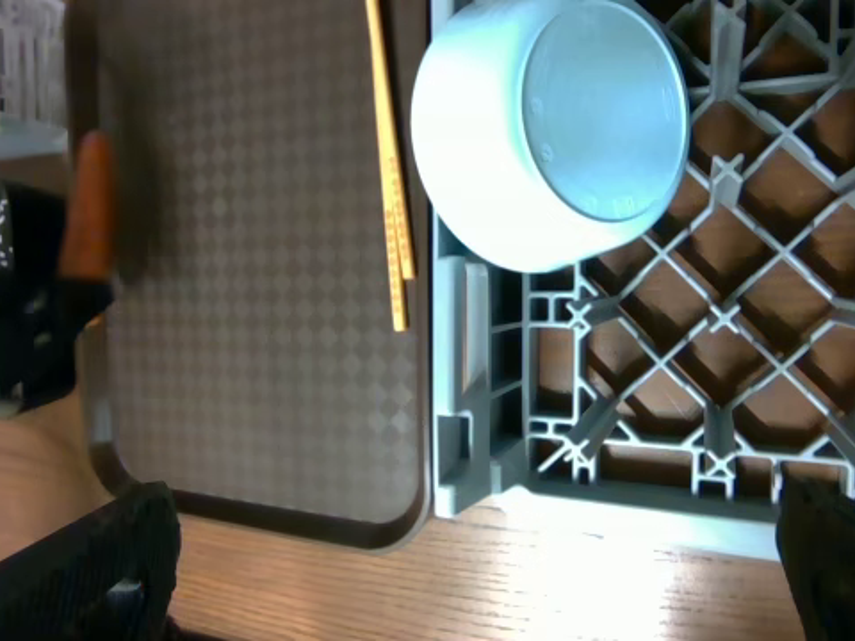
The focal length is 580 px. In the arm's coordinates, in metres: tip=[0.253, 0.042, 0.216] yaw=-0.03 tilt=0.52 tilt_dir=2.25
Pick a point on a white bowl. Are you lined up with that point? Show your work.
White bowl: pixel (551, 98)
Going straight down, the gripper lands at: (636, 368)
Error right in the picture ≈ -0.017 m
Error up in the picture ≈ 0.106 m
Picture right, in the arm's axes = (cos(yaw), sin(yaw)) = (cos(-0.03), sin(-0.03)) = (1.000, -0.030)
Picture up, in the arm's axes = (-sin(yaw), cos(yaw)) = (0.030, 1.000)
Move = error right * picture right + error up * picture up = -0.017 * (1.000, -0.030) + 0.106 * (0.030, 1.000) = (-0.014, 0.107) m
Target = tip + move = (0.253, 0.042) + (-0.014, 0.107) = (0.239, 0.149) m
Length of the move = sqrt((-0.014)^2 + 0.107^2) = 0.108 m
Lined up (within 0.02 m)? 0.108 >= 0.02, so no
